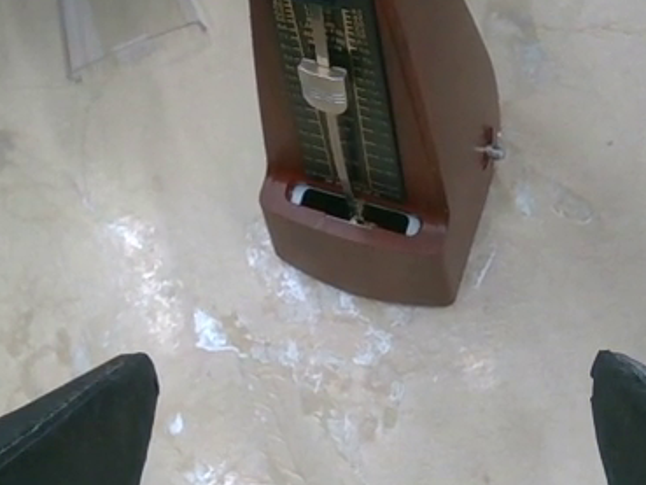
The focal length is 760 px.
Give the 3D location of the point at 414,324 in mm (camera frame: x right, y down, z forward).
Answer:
(45, 40, 367)

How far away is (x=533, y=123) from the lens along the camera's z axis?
378 millimetres

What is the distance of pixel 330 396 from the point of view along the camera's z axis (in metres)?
0.37

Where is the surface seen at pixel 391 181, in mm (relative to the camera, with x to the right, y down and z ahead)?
(26, -23, 285)

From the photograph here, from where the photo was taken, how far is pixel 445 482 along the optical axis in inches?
13.70

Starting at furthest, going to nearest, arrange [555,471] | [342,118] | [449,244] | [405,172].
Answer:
[555,471], [449,244], [405,172], [342,118]

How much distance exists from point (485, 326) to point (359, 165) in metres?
0.12

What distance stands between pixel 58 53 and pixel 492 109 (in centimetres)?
24.9

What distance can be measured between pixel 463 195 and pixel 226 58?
0.561ft

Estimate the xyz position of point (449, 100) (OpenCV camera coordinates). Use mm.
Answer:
(44, -49, 264)

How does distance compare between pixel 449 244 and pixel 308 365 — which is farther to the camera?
pixel 308 365

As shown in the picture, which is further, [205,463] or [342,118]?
[205,463]

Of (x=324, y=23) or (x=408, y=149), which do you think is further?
(x=408, y=149)

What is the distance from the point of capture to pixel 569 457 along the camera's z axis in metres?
0.34

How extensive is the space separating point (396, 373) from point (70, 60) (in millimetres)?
250

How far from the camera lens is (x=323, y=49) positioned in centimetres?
21.8

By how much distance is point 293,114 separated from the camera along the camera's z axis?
269 mm

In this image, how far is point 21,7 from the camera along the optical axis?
1.476 feet

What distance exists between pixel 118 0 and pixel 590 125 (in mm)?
267

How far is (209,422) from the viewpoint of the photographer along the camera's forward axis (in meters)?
0.38

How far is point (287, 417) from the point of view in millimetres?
369

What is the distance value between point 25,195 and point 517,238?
0.860 feet

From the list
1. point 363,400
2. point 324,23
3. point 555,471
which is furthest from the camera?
point 363,400
